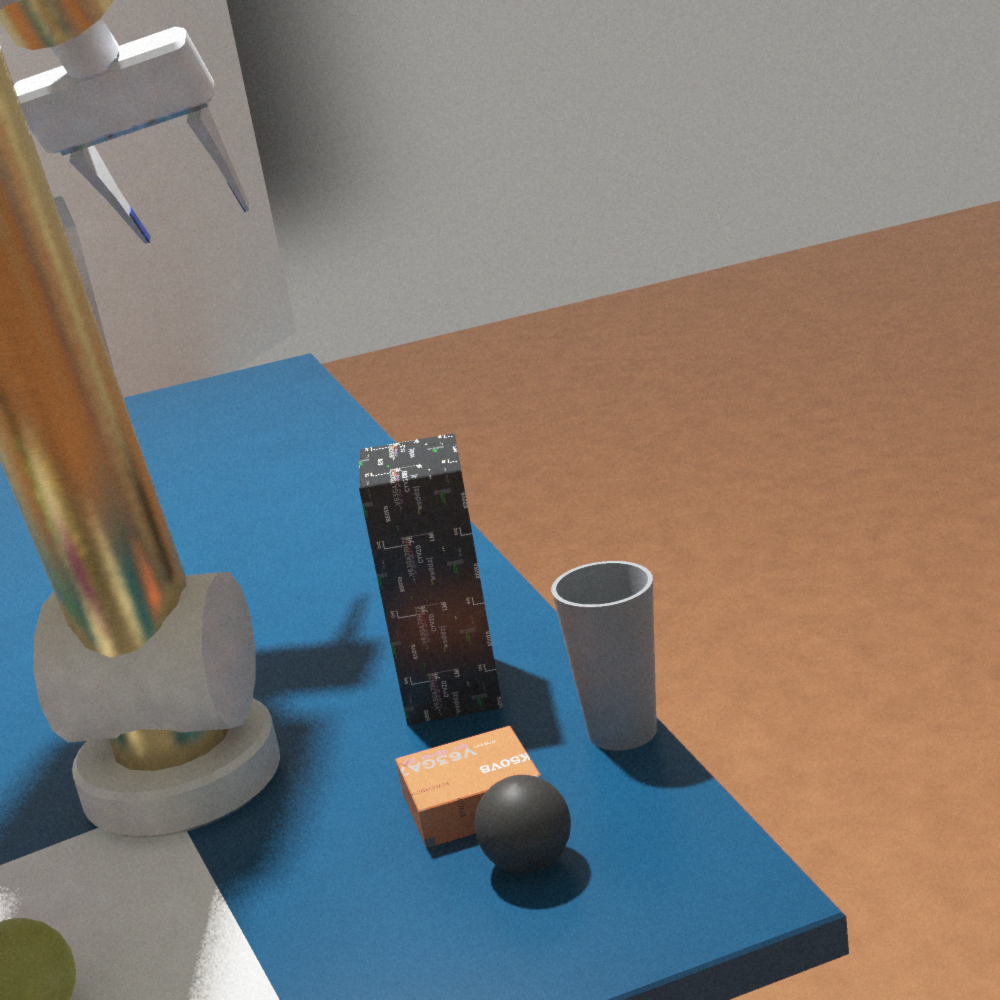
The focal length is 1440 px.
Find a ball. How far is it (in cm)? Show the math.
Position in the image: (522, 823)
Opposite edges: (488, 789), (556, 858)
Apparent span = sqrt((556 - 488)**2 + (858 - 789)**2) = 97 px
True span ~ 5.5 cm
Distance from the camera = focal length * true span / apparent span = 1440 * 5.5 / 97 = 81.6 cm
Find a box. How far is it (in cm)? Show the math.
Position in the image: (429, 578)
Opposite edges: (403, 442), (452, 716)
Apparent span = sqrt((452 - 403)**2 + (716 - 442)**2) = 278 px
True span ~ 19.8 cm
Distance from the camera = focal length * true span / apparent span = 1440 * 19.8 / 278 = 102.6 cm
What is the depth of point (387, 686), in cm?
108.9
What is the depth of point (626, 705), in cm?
94.3
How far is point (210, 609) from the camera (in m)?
0.93
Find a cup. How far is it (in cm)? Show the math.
Position in the image: (611, 649)
Opposite edges: (601, 562), (608, 749)
Apparent span = sqrt((608 - 601)**2 + (749 - 562)**2) = 187 px
True span ~ 12.4 cm
Distance from the camera = focal length * true span / apparent span = 1440 * 12.4 / 187 = 95.5 cm
